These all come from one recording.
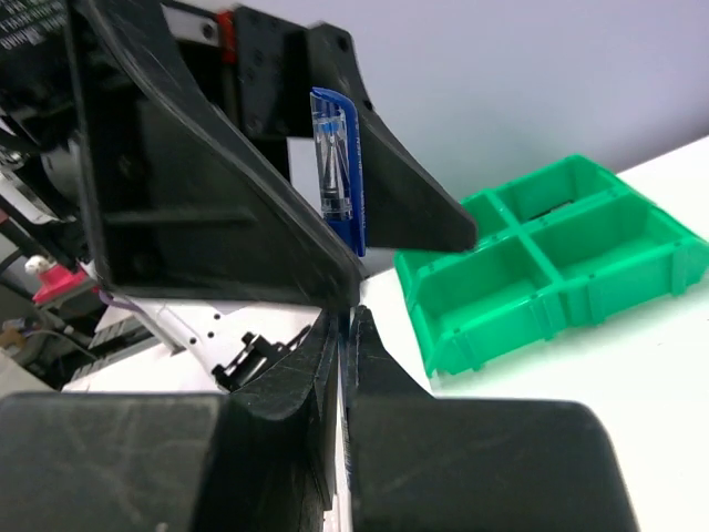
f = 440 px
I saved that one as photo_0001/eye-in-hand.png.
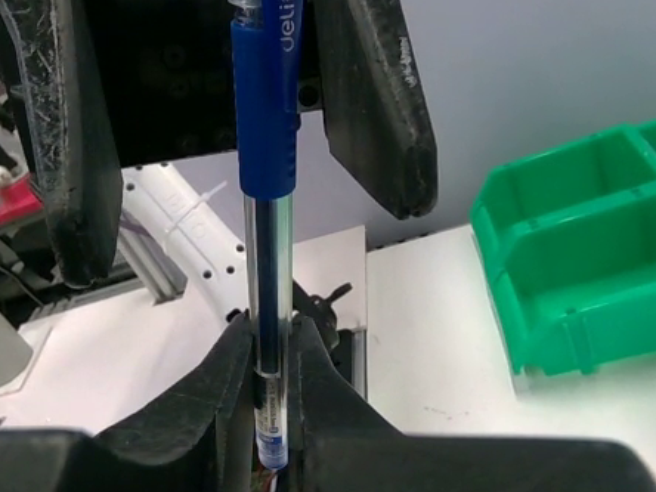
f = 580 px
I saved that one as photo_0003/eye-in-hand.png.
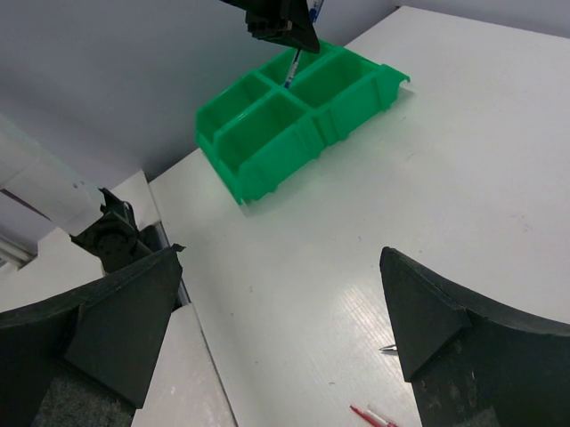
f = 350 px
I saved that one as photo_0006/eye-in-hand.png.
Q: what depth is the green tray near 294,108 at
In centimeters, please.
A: Maybe 56.8 centimeters.
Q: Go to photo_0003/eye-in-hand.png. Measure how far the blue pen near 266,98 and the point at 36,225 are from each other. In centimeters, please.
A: Looks like 164.3 centimeters.
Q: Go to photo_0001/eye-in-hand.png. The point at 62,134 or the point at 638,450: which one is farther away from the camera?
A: I'd go with the point at 638,450.
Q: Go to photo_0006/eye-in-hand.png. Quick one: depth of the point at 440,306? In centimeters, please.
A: 8.9 centimeters.
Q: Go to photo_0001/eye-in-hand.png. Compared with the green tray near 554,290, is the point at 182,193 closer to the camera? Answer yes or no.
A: Yes.
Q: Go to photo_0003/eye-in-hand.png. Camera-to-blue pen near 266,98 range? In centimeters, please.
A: I'd say 9.3 centimeters.
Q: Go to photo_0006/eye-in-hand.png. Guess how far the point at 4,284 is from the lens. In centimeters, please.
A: 70.3 centimeters from the camera.
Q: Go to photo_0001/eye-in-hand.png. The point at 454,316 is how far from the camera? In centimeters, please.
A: It's roughly 59.2 centimeters from the lens.
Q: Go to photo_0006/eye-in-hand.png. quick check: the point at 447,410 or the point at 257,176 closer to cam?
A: The point at 447,410 is nearer.
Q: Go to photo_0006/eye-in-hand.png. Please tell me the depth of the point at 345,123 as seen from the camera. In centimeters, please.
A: Approximately 56.4 centimeters.
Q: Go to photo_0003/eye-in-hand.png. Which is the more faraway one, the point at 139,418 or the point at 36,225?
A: That's the point at 36,225.
